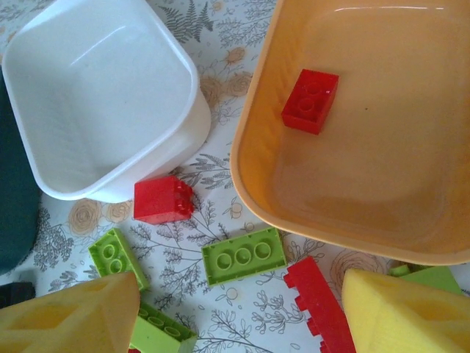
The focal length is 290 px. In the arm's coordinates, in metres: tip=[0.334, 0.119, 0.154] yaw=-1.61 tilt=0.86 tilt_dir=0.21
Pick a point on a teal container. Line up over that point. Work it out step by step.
Teal container: pixel (20, 194)
Spot straight below the gripper: (287, 288)
Error right in the image ≈ -0.255 m
Error up in the image ≈ 0.092 m
Image right, in the arm's axes = (cos(yaw), sin(yaw)) = (cos(-1.61), sin(-1.61)) = (-0.039, -0.999)
Image up, in the arm's axes = (-sin(yaw), cos(yaw)) = (0.999, -0.039)
Move = error right × image right + error up × image up = -0.255 × (-0.039, -0.999) + 0.092 × (0.999, -0.039) = (0.102, 0.251) m
Target = tip + move = (0.334, 0.119) + (0.102, 0.251) = (0.436, 0.370) m
Length of the move = √(0.102² + 0.251²) = 0.271 m
Lined up to begin with (within 0.02 m)? 0.271 ≥ 0.02, so no
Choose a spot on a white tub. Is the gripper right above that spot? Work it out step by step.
White tub: pixel (111, 109)
Spot straight below the gripper: (287, 288)
Error right in the image ≈ -0.183 m
Error up in the image ≈ 0.192 m
Image right, in the arm's axes = (cos(yaw), sin(yaw)) = (cos(-1.61), sin(-1.61)) = (-0.039, -0.999)
Image up, in the arm's axes = (-sin(yaw), cos(yaw)) = (0.999, -0.039)
Move = error right × image right + error up × image up = -0.183 × (-0.039, -0.999) + 0.192 × (0.999, -0.039) = (0.199, 0.175) m
Target = tip + move = (0.334, 0.119) + (0.199, 0.175) = (0.533, 0.294) m
Length of the move = √(0.199² + 0.175²) = 0.265 m
Lined up (within 0.02 m)? 0.265 ≥ 0.02, so no
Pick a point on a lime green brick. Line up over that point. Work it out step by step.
Lime green brick: pixel (255, 253)
Spot straight below the gripper: (287, 288)
Error right in the image ≈ -0.023 m
Error up in the image ≈ 0.026 m
Image right, in the arm's axes = (cos(yaw), sin(yaw)) = (cos(-1.61), sin(-1.61)) = (-0.039, -0.999)
Image up, in the arm's axes = (-sin(yaw), cos(yaw)) = (0.999, -0.039)
Move = error right × image right + error up × image up = -0.023 × (-0.039, -0.999) + 0.026 × (0.999, -0.039) = (0.027, 0.022) m
Target = tip + move = (0.334, 0.119) + (0.027, 0.022) = (0.361, 0.141) m
Length of the move = √(0.027² + 0.022²) = 0.035 m
Lined up to begin with (within 0.02 m)? 0.035 ≥ 0.02, so no
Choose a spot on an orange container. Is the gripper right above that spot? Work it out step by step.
Orange container: pixel (377, 185)
Spot straight below the gripper: (287, 288)
Error right in the image ≈ 0.074 m
Error up in the image ≈ 0.073 m
Image right, in the arm's axes = (cos(yaw), sin(yaw)) = (cos(-1.61), sin(-1.61)) = (-0.039, -0.999)
Image up, in the arm's axes = (-sin(yaw), cos(yaw)) = (0.999, -0.039)
Move = error right × image right + error up × image up = 0.074 × (-0.039, -0.999) + 0.073 × (0.999, -0.039) = (0.070, -0.077) m
Target = tip + move = (0.334, 0.119) + (0.070, -0.077) = (0.404, 0.042) m
Length of the move = √(0.070² + (-0.077)²) = 0.104 m
Lined up (within 0.02 m)? 0.104 ≥ 0.02, so no
